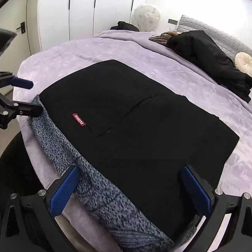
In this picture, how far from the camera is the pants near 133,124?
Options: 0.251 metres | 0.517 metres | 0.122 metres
0.122 metres

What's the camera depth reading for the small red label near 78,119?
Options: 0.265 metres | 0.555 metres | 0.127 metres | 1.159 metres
0.127 metres

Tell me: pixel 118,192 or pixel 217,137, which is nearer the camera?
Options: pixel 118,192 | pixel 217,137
pixel 118,192

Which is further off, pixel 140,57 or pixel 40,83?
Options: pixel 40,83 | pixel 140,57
pixel 140,57

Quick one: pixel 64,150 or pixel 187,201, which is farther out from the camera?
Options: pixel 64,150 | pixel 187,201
pixel 64,150

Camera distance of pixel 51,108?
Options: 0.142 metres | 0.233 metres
0.142 metres

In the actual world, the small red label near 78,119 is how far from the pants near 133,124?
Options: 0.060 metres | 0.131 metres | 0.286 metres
0.060 metres

